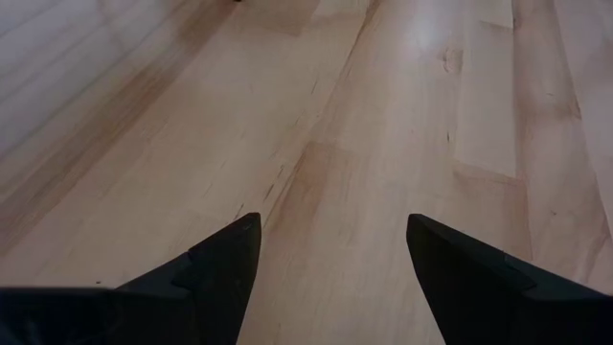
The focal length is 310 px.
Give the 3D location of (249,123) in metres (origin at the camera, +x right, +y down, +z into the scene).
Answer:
(-0.039, -0.035, 0.206)

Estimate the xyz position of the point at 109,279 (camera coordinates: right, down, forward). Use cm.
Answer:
(-9.4, 4.9, 14.5)

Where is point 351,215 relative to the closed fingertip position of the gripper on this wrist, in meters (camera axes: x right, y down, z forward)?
(0.014, 0.003, 0.064)

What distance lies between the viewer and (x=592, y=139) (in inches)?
8.65

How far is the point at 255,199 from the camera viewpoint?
0.573 feet

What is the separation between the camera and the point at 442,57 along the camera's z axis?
0.263 metres

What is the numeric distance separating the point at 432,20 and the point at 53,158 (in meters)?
0.323

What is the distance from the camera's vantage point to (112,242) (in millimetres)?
155

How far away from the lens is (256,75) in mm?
233

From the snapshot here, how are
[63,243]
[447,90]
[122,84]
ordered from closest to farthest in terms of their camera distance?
[63,243]
[122,84]
[447,90]

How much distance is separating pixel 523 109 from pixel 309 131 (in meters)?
0.165

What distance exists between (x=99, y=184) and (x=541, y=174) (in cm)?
27.0

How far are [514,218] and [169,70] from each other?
252 mm

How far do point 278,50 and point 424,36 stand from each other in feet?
0.440

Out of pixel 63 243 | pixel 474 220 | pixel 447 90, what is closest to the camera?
pixel 63 243

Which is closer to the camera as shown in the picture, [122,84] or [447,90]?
[122,84]

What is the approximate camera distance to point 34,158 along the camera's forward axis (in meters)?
0.179

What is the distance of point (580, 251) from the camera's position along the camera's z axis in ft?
0.558

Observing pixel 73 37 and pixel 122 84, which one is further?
pixel 73 37

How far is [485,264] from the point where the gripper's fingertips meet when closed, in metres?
0.050

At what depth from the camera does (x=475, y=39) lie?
28.2 centimetres

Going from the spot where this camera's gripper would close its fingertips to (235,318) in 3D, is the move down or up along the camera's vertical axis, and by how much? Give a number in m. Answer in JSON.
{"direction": "down", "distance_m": 0.018}

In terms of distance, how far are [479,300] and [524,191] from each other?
155mm

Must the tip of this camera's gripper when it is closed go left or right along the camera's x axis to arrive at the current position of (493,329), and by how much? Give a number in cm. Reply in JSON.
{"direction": "right", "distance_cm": 2.9}

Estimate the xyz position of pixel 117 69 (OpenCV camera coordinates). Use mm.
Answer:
(-141, -78, 227)

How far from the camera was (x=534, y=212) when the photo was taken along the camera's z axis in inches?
7.18

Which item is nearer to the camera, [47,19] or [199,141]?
[199,141]
